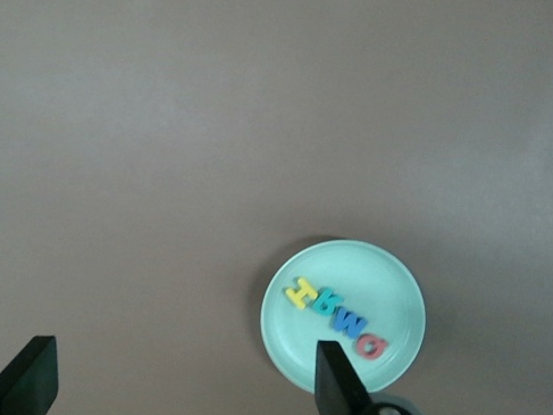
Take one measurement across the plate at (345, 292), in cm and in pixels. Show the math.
Real span ≈ 19.8 cm
Edge pixels: (261, 316), (425, 316)
Span in the image = 425 - 261 = 164 px
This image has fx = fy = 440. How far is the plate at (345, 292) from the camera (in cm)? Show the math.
Depth = focal length × real span / span in the image = 440 × 19.8 / 164 = 53.1 cm
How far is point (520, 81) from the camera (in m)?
0.529
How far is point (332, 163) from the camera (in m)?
0.554
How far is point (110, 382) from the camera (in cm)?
59.9
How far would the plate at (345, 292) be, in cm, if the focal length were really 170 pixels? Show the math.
Depth = focal length × real span / span in the image = 170 × 19.8 / 164 = 20.5 cm
